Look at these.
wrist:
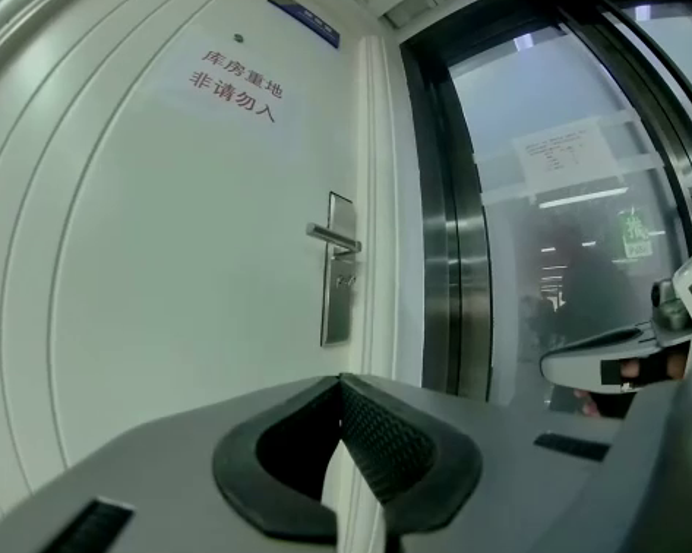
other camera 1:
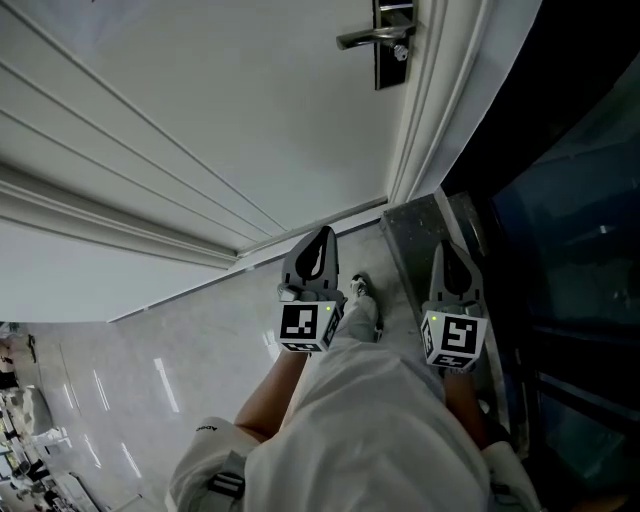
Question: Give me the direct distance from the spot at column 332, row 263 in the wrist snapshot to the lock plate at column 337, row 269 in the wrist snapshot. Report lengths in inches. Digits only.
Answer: 0.6

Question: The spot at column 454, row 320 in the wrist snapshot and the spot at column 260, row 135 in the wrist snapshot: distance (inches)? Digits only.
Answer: 29.0

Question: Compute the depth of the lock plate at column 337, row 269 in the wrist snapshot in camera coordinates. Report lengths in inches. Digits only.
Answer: 17.8

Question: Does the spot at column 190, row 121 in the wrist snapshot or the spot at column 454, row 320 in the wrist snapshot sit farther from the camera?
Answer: spot at column 454, row 320 in the wrist snapshot

